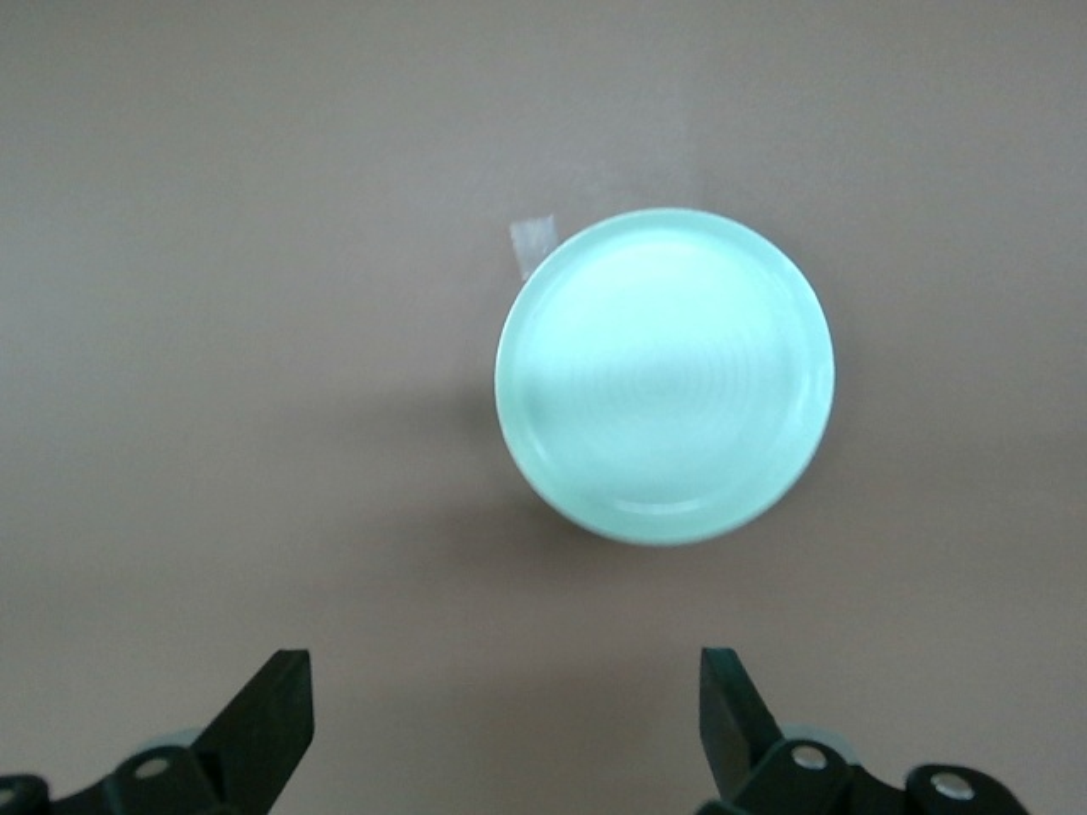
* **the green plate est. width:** 186 millimeters
